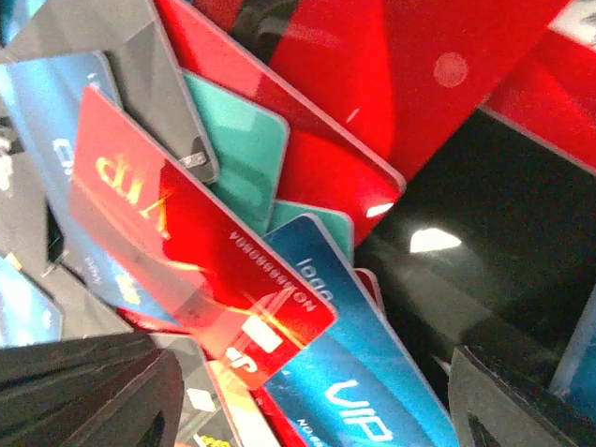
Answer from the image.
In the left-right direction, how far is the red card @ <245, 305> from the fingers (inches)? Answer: left 0.8 in
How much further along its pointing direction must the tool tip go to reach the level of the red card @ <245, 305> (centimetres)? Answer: approximately 1.7 cm
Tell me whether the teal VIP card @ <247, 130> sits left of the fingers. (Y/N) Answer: Y
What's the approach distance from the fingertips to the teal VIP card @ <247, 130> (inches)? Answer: approximately 0.6 in
